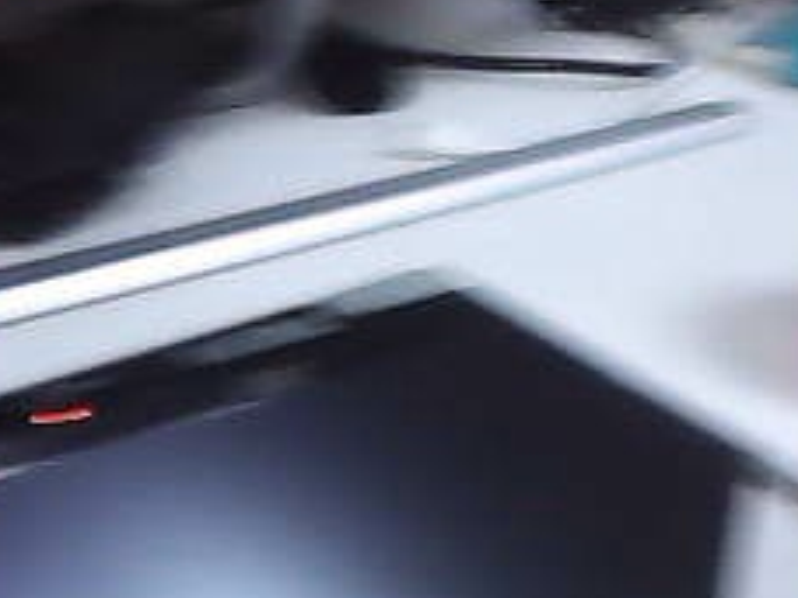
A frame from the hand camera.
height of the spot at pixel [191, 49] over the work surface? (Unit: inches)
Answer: 1.2
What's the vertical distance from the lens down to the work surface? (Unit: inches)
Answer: 7.7
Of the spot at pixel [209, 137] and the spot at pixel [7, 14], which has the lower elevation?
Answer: spot at pixel [209, 137]
